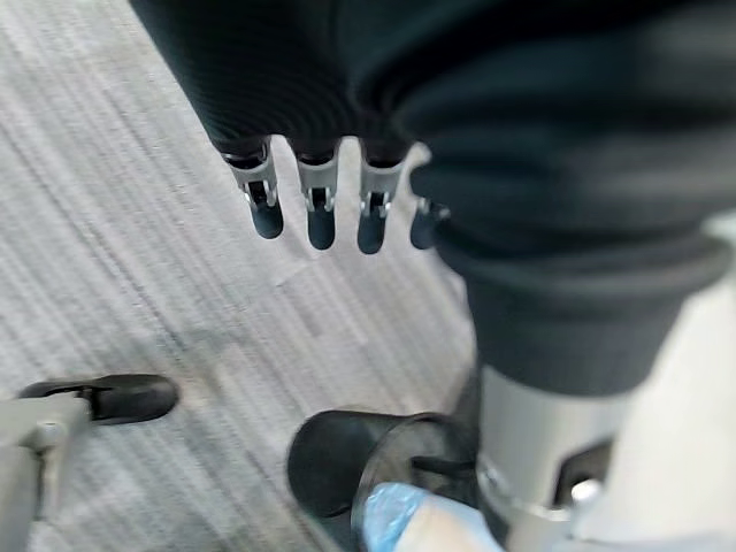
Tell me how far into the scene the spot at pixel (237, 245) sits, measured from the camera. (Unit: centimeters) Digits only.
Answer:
55.6
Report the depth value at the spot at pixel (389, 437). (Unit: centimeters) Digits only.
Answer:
42.5
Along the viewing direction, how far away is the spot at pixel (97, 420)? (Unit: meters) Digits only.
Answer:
0.420
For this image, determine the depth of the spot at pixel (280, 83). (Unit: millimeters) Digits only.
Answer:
77
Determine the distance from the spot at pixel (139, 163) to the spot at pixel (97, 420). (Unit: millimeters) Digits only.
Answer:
344
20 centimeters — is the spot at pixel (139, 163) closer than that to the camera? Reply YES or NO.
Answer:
NO
